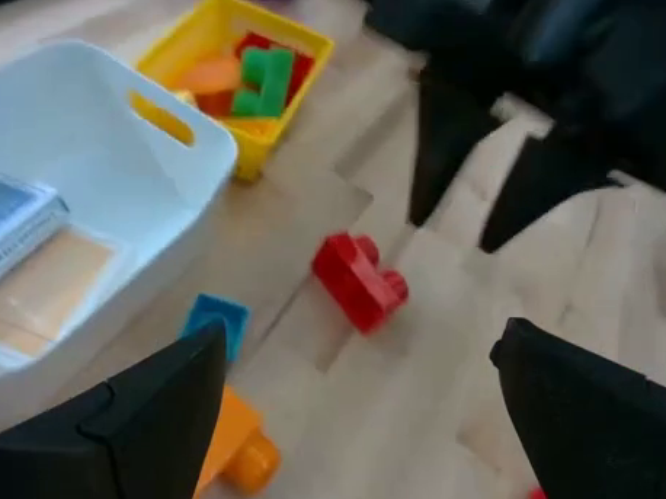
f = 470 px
Cutting a strip off one side of this photo to lose the red block at <368, 290> but keep the orange block at <243, 456>, which side should I cut, left or right?
A. right
B. left
A.
On a slide of this picture viewed from its reverse side, which way from the red block at <368, 290> is the small blue block at <210, 306>, left or right?
A. left
B. right
B.
Which gripper side, right or left, should face the orange block at <243, 456> for a sideways push, as the camera sees it?
A. right
B. left
B.
